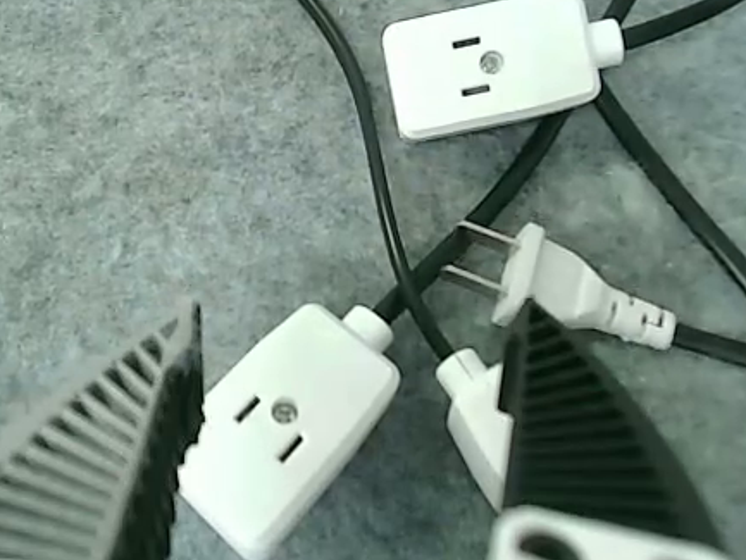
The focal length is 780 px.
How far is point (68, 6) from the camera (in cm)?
24.3
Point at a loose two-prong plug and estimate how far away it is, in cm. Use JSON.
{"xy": [547, 281], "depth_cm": 17.8}
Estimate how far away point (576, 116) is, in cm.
20.7
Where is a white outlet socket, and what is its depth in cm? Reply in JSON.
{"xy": [288, 429], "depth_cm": 16.0}
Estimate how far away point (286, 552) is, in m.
0.170
